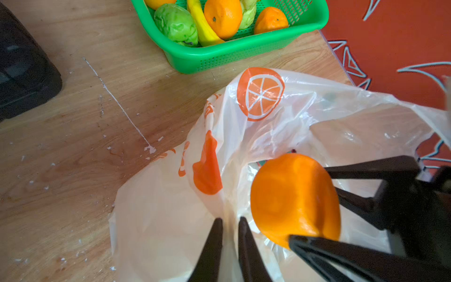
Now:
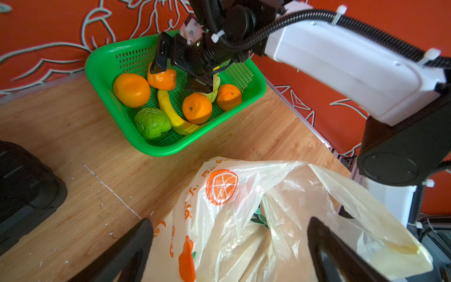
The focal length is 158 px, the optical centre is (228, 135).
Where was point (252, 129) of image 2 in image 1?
hidden
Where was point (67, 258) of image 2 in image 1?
[54, 160]
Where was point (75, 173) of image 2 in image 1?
[75, 68]
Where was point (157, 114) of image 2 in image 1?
[183, 12]
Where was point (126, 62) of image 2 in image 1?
out of view
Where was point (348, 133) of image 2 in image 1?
hidden
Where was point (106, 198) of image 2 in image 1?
[109, 107]
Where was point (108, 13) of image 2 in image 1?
out of view
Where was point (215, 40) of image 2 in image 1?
out of view
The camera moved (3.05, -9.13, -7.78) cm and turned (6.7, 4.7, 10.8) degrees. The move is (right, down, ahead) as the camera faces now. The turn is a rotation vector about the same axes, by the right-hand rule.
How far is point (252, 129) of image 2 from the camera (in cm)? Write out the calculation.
Same point in image 1: hidden, so can't triangulate
Depth: about 49.5 cm
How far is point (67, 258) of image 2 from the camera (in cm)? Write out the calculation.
Same point in image 1: (54, 160)
Lens distortion: small, but non-square pixels can throw off triangulation
Depth: about 26.2 cm
